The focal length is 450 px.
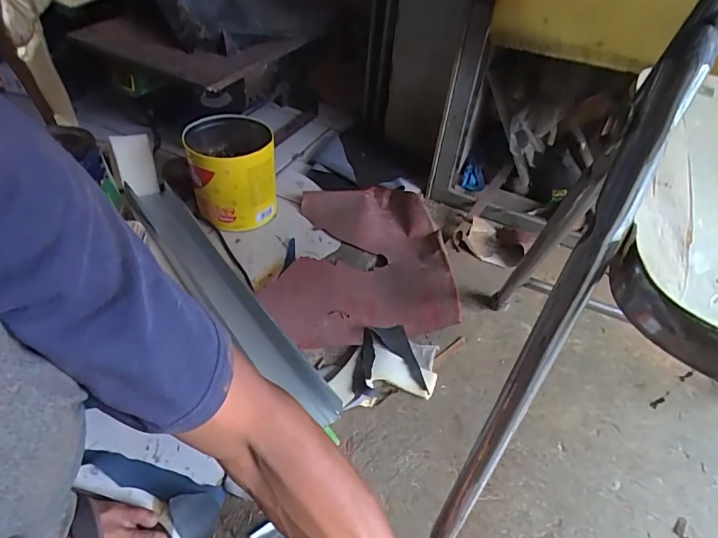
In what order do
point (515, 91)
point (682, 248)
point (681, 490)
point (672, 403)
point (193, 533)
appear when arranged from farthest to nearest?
point (515, 91)
point (672, 403)
point (681, 490)
point (193, 533)
point (682, 248)

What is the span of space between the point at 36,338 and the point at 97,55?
76.9cm

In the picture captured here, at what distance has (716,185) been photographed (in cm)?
32.4

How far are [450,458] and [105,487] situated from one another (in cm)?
42.2

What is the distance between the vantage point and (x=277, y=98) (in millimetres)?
1052

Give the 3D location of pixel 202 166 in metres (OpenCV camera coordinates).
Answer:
(-0.253, -0.166, 0.726)

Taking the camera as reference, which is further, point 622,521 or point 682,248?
point 622,521

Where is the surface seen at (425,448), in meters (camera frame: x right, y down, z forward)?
(0.089, 0.241, 0.605)

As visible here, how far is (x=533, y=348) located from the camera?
1.008 ft

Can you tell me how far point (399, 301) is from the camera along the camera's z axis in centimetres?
75.2

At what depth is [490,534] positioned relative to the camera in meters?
0.533

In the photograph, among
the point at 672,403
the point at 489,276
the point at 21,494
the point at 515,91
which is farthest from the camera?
the point at 515,91

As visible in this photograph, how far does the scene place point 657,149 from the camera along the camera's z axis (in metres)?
0.231

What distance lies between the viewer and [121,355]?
8.91 inches

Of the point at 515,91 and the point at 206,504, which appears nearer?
the point at 206,504

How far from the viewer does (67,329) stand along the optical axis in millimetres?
207

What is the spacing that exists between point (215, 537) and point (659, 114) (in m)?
0.571

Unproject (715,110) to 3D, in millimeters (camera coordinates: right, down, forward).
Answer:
(324, -144, 409)

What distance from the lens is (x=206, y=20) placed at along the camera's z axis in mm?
723

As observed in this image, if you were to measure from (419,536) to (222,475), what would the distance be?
250 mm

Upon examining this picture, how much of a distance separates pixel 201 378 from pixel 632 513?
579 millimetres

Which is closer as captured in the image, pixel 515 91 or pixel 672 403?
pixel 672 403

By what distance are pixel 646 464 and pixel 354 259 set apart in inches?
20.62
